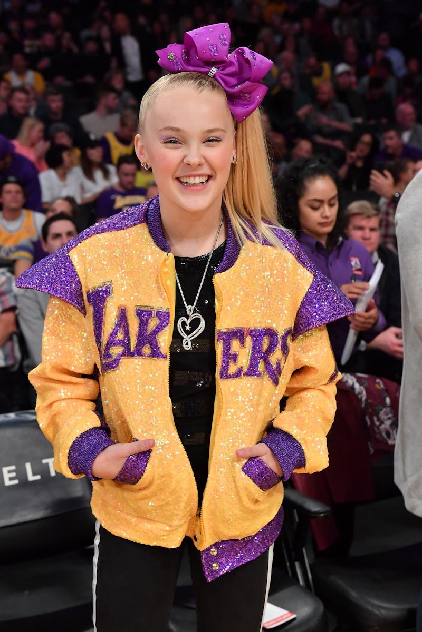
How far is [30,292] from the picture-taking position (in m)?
3.54

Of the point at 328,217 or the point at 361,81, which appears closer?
the point at 328,217

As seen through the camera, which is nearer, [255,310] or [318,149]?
[255,310]

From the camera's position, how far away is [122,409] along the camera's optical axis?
1441 millimetres

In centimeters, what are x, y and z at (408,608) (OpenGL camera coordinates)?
(55, -81, -216)

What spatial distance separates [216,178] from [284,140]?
6.75 metres

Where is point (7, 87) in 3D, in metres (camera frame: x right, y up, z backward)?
(-2.03, 2.28, -7.74)

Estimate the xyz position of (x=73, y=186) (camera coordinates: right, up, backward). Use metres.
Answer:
(-1.17, 1.10, -6.62)

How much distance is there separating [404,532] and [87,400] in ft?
7.20

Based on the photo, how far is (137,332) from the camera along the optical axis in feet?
4.78

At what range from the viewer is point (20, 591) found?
2184 millimetres

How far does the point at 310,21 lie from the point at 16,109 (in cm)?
538

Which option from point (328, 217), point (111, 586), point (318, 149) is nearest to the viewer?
point (111, 586)

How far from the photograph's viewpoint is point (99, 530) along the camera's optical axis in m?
1.53

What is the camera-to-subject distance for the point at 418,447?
6.37 feet

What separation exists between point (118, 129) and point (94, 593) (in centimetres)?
660

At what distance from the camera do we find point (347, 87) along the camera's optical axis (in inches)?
384

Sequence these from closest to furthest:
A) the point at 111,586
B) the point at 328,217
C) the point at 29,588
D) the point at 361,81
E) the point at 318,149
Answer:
the point at 111,586, the point at 29,588, the point at 328,217, the point at 318,149, the point at 361,81

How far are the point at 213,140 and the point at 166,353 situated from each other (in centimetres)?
41

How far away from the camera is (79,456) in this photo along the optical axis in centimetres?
143

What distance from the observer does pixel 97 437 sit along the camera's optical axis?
1436 millimetres

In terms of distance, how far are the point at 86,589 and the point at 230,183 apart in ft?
4.11

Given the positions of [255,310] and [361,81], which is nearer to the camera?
[255,310]
